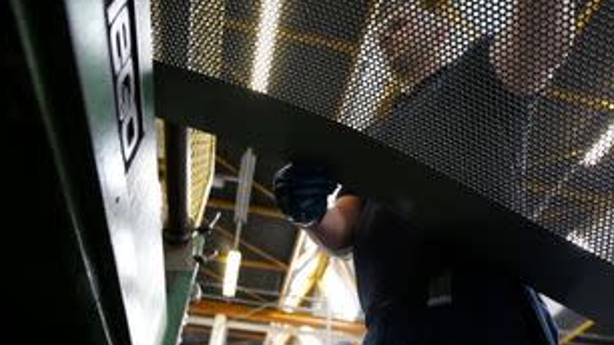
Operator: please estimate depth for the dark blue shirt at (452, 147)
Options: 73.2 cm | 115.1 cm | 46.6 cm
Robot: 115.1 cm
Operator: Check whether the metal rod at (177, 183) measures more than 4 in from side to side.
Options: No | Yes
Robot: No
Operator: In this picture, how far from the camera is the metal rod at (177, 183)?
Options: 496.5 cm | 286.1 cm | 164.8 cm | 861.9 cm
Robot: 164.8 cm
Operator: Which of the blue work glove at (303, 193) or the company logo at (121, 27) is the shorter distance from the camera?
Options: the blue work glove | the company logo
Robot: the company logo
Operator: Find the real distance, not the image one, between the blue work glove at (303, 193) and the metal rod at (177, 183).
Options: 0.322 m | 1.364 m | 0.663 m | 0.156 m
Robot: 0.322 m
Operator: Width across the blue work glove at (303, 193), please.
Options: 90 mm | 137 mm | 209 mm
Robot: 137 mm
